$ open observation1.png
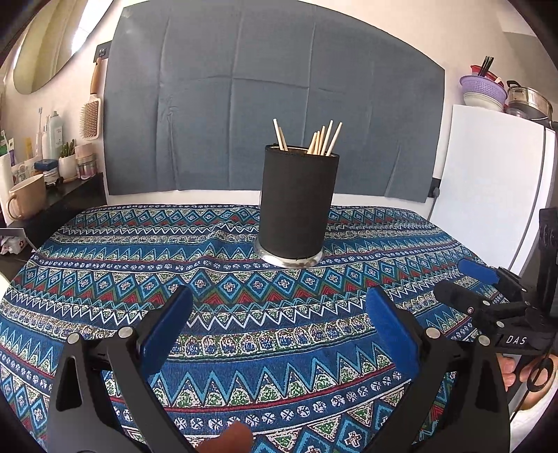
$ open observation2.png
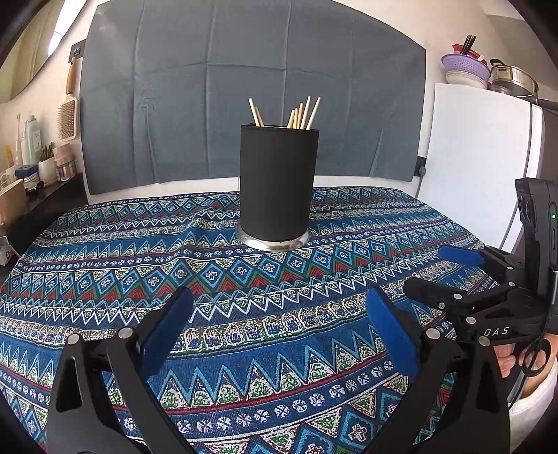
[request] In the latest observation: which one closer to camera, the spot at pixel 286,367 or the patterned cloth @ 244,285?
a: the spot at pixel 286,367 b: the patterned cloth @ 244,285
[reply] a
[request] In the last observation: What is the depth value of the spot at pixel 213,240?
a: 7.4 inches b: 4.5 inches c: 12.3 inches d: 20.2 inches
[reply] c
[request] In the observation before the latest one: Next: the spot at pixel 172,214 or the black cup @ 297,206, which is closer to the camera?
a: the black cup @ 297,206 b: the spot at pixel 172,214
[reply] a
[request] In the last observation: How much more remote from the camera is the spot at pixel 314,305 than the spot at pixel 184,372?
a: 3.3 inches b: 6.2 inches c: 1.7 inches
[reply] a
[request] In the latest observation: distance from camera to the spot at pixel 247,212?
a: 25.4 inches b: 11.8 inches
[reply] b
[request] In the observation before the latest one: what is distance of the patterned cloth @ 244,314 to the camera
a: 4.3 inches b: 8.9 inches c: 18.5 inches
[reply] b
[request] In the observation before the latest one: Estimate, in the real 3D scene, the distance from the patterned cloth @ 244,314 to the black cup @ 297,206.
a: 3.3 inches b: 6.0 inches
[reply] b
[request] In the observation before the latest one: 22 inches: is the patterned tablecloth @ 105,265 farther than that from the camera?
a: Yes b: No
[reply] b
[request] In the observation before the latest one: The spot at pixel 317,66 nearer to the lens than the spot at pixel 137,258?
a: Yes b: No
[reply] b
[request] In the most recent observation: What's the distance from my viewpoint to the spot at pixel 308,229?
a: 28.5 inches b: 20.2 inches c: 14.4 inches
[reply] c
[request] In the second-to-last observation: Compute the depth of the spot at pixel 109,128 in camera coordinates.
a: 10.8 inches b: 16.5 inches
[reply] b
